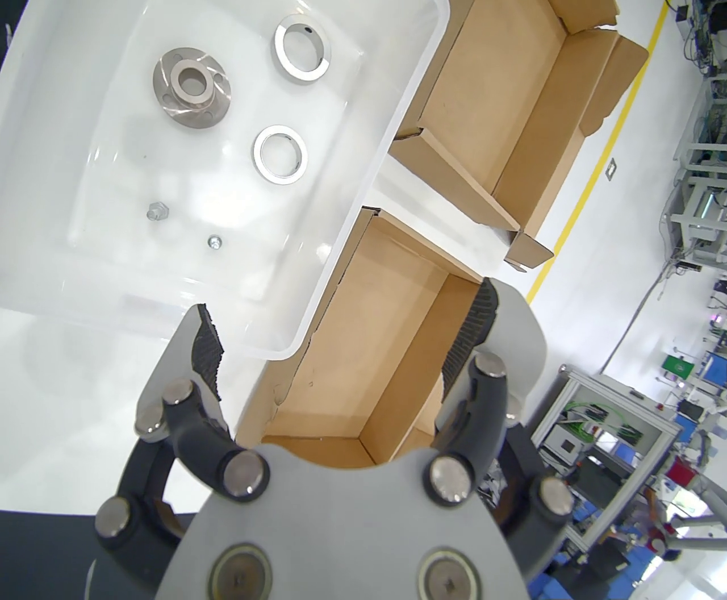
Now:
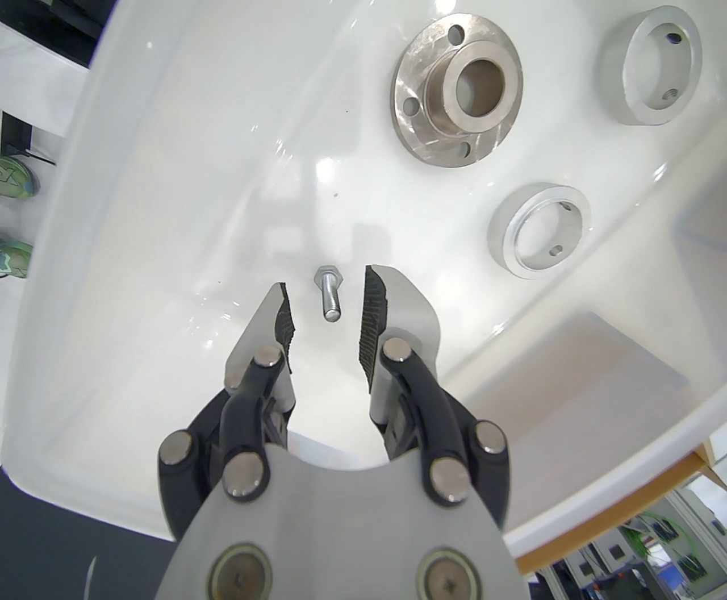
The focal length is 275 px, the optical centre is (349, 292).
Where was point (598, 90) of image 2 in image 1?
[275, 71]
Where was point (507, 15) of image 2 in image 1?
[206, 44]
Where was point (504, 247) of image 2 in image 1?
[260, 169]
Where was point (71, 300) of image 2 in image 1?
out of view
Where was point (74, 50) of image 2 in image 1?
out of view
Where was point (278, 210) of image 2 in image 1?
[110, 173]
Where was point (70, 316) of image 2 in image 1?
out of view
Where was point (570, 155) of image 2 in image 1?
[280, 109]
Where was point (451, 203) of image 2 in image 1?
[220, 149]
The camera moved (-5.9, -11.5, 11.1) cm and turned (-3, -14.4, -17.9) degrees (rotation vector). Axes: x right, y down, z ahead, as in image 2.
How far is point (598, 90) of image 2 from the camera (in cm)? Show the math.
Same point in image 1: (275, 71)
Lens distortion: too large to triangulate
Depth by eye ~ 11.4 cm
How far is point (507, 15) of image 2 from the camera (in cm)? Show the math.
Same point in image 1: (206, 44)
Lens distortion: too large to triangulate
Depth by eye ~ 10.2 cm
